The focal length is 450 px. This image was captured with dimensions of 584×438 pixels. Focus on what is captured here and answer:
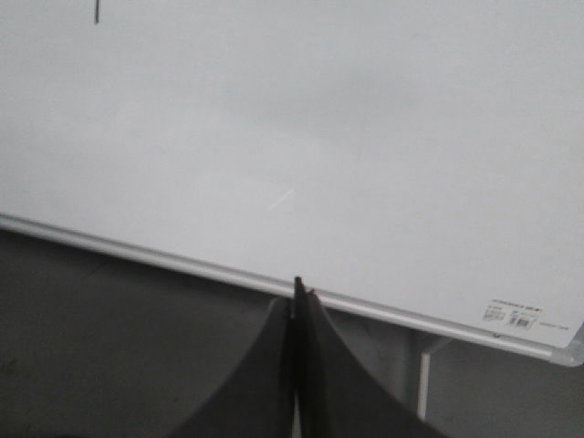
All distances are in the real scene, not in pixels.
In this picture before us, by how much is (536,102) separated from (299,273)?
9.81 inches

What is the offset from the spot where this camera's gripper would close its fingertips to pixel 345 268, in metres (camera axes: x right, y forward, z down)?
(0.051, 0.317, 0.026)

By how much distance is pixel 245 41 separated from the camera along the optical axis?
1.134 ft

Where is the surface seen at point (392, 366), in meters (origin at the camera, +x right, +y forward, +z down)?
(0.249, 1.085, 0.379)

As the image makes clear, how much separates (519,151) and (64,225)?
43.1 centimetres

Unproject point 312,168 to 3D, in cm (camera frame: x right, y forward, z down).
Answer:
(2.0, 38.8, -3.5)

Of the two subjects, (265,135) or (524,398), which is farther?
(524,398)

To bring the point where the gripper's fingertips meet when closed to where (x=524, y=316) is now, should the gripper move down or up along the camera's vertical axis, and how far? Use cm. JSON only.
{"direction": "down", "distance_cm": 6.8}

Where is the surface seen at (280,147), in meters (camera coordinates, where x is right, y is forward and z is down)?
(-0.007, 0.383, -0.052)

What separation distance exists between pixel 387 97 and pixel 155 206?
0.783ft

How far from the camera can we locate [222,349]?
108.8 centimetres

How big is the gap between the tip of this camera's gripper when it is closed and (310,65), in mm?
270

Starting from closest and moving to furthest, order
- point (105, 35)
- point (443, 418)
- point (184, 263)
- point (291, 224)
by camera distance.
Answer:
point (105, 35)
point (291, 224)
point (184, 263)
point (443, 418)

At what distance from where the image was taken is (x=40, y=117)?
411 millimetres

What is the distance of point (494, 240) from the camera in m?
0.390

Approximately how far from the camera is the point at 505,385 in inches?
41.76

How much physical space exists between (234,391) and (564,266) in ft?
1.314

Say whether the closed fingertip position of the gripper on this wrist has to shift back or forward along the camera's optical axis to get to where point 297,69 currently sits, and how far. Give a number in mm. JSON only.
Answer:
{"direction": "forward", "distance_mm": 233}

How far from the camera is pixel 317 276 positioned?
444 millimetres

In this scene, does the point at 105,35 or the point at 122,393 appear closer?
the point at 105,35

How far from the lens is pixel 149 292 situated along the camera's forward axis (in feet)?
3.758

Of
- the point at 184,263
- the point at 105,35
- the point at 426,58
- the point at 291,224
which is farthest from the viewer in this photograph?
the point at 184,263

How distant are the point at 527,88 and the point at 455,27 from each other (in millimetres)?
69

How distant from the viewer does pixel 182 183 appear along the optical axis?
418 mm

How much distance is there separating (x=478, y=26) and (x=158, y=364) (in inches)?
39.32

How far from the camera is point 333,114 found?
36.1 centimetres

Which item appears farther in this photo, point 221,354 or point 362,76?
point 221,354
